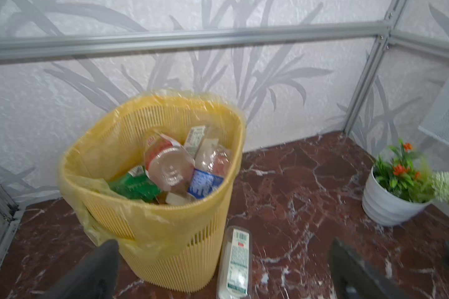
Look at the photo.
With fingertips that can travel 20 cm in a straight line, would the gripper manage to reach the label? no
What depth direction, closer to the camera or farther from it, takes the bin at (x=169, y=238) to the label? farther
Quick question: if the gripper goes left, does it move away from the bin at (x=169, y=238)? no
